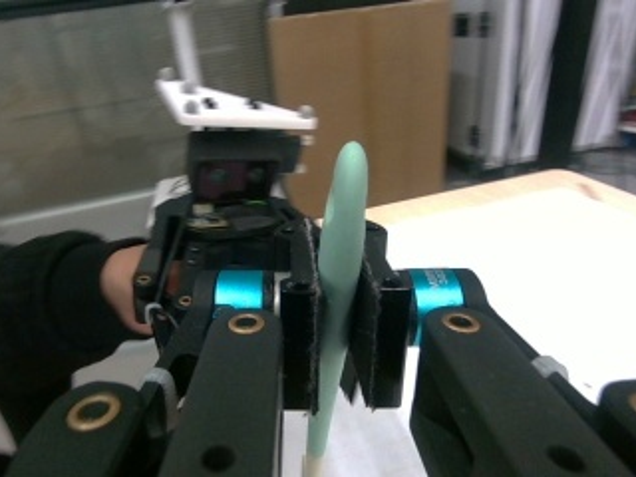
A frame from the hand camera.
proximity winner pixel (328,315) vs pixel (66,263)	Pixel (328,315).
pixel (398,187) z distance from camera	2.06 m.
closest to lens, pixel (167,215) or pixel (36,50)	Pixel (167,215).
